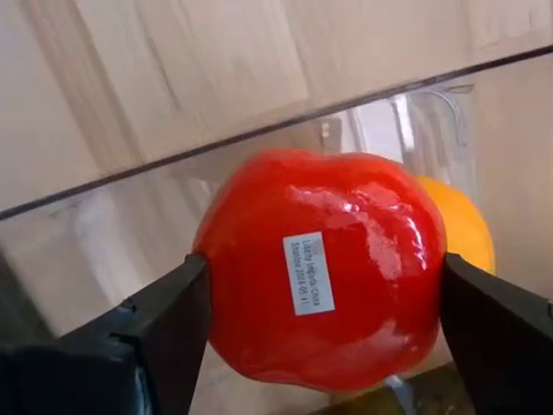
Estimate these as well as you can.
Hey, how wide's the red apple, in cm? Close to 5.8 centimeters.
The orange fruit at x=466, y=231 is how far from the red apple at x=322, y=265, in cm? roughly 11.3 centimeters
